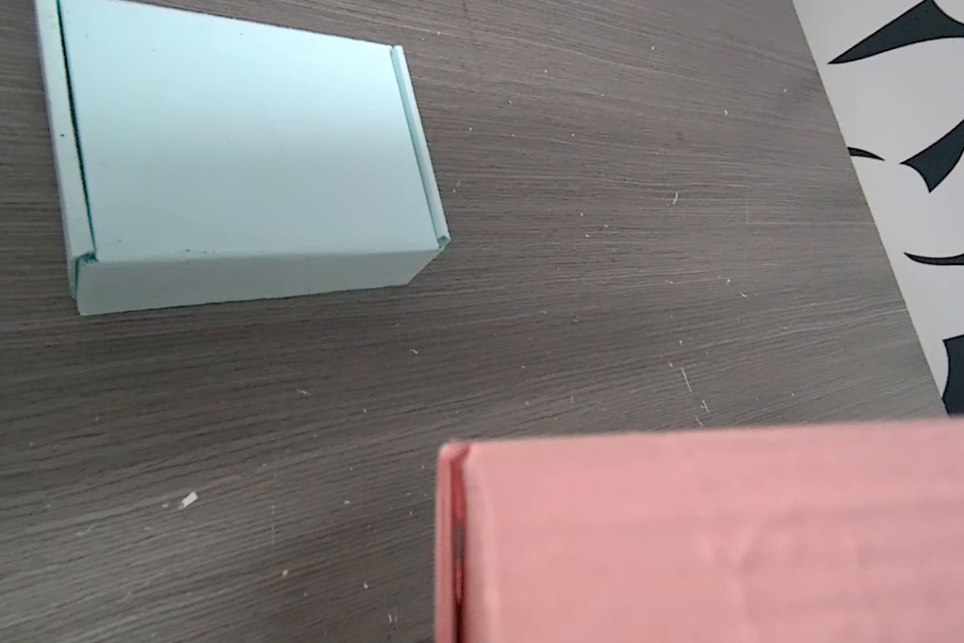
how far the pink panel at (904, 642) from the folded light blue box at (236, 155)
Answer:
25.0 cm.
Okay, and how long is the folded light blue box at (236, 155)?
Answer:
15.5 cm.
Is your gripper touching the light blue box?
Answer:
No, nothing is touching the light blue box except the surface it's resting on.
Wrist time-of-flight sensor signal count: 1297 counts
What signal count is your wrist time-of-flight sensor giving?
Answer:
1297 counts
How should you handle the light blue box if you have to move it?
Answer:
Grip it gently by opposite sides so that its walls aren't crushed, and keep it level in case there's something inside.
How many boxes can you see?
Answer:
I can see two boxes.
